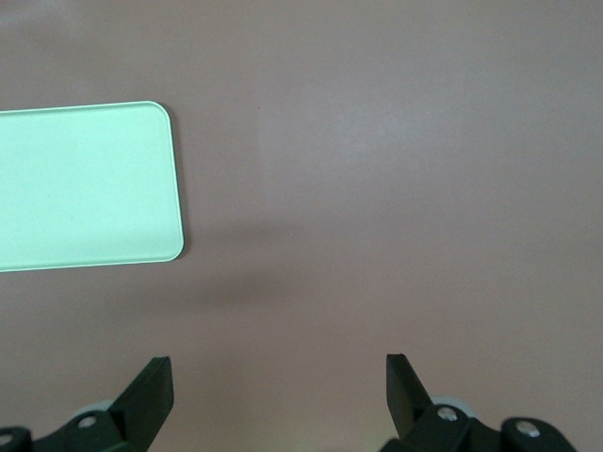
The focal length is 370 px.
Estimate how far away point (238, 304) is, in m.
0.643
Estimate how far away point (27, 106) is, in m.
0.595
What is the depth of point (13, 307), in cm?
64.9
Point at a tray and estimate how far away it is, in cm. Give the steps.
Position in the image: (89, 184)
Opposite edges: (82, 106), (92, 264)
Span in pixels = sqrt((92 - 82)^2 + (264 - 106)^2) = 158 px
Actual span ≈ 26.6 cm
Depth = focal length * actual span / span in pixels = 370 * 26.6 / 158 = 62.3 cm
